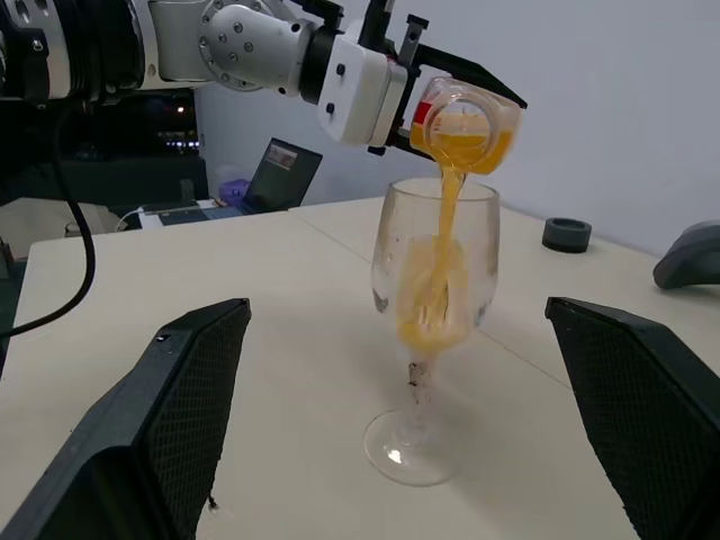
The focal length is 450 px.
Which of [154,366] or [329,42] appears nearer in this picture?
[154,366]

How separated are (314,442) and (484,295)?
15.1 centimetres

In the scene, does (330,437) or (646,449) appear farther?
(330,437)

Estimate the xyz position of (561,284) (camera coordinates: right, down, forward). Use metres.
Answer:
(0.250, 0.018, 0.531)

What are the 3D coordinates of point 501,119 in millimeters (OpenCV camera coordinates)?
(74, -75, 221)

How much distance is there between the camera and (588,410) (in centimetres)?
8.6

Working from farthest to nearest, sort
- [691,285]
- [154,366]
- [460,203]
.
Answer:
[691,285], [460,203], [154,366]

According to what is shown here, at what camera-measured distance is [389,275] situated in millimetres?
236

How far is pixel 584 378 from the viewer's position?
0.087 metres

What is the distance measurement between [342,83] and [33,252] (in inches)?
21.73

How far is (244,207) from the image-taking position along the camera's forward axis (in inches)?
45.87

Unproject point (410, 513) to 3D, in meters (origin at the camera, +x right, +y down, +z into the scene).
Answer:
(0.032, 0.139, 0.250)

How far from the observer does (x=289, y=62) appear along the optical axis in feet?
0.868

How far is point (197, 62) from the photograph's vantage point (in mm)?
270

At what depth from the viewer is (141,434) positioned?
0.057 metres

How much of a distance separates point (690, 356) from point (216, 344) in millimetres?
79

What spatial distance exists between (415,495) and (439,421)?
65 mm

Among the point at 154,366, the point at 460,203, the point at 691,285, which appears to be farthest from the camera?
the point at 691,285

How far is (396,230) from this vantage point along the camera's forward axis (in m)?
0.224

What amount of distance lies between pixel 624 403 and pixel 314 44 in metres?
0.255

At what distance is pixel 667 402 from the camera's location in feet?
0.211

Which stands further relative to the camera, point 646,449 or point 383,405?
point 383,405
